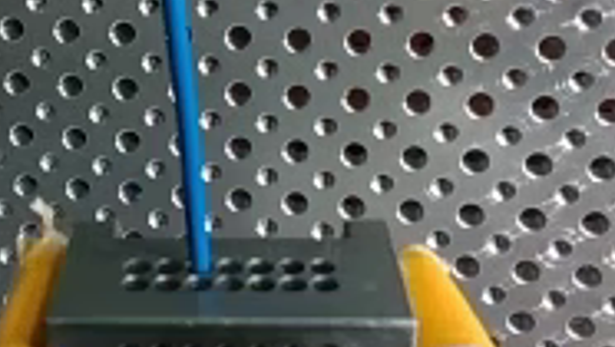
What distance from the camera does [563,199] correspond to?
0.346m

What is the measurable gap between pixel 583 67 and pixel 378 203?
81mm

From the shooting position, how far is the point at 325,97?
0.337 meters

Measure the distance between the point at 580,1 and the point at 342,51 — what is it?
0.075m

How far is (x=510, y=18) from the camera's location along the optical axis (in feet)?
1.053

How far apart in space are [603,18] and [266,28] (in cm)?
10.6

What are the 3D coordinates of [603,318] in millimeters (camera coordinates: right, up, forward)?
(102, -50, 361)

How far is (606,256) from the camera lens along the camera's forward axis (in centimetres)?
35.1

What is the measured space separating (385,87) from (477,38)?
34mm

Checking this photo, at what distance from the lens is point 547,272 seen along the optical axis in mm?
356

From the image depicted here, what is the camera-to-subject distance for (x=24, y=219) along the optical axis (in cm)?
36.8

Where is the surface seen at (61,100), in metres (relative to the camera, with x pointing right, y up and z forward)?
(-0.087, 0.026, 0.347)

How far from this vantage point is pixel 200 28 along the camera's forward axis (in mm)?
332

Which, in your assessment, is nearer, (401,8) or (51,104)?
(401,8)

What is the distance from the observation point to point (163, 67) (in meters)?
0.339

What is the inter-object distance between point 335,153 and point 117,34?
0.282ft

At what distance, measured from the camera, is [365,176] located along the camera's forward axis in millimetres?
348

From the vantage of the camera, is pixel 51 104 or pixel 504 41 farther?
pixel 51 104

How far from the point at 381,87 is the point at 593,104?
0.221ft

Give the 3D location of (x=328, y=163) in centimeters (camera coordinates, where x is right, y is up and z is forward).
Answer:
(0.7, 0.3, 34.7)
